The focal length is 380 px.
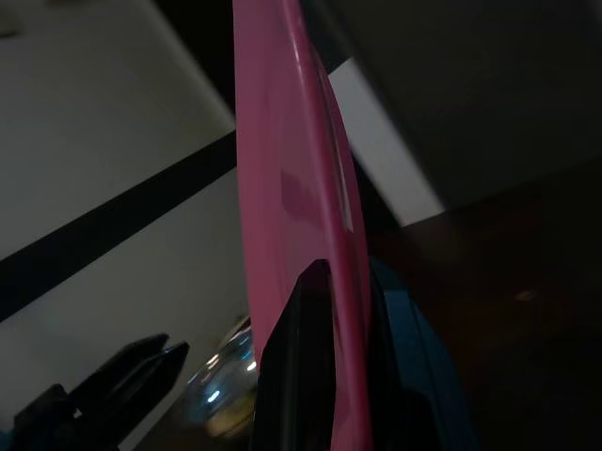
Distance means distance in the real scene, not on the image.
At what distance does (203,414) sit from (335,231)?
46.5 cm

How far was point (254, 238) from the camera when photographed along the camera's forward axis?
21.3 centimetres

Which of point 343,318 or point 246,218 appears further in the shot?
point 246,218

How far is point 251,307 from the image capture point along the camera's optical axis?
0.227 metres

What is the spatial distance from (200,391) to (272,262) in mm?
366

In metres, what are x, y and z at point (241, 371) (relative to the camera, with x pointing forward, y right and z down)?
(0.465, -0.073, 0.186)

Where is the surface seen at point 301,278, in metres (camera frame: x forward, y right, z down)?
(0.081, 0.000, 0.013)

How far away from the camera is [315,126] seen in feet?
0.235

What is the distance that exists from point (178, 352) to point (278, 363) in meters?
0.241

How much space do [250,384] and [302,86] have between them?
1.431 feet

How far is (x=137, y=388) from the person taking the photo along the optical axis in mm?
250

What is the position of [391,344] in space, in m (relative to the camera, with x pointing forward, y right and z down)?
(0.069, 0.017, 0.023)

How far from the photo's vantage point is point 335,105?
9.2 cm

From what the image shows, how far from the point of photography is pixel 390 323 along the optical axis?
0.073 meters

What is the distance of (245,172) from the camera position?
0.695ft

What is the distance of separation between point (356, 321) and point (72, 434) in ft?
0.782

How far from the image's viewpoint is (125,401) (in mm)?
244

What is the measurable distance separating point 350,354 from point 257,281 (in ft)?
0.494

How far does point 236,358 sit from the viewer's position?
1.582ft
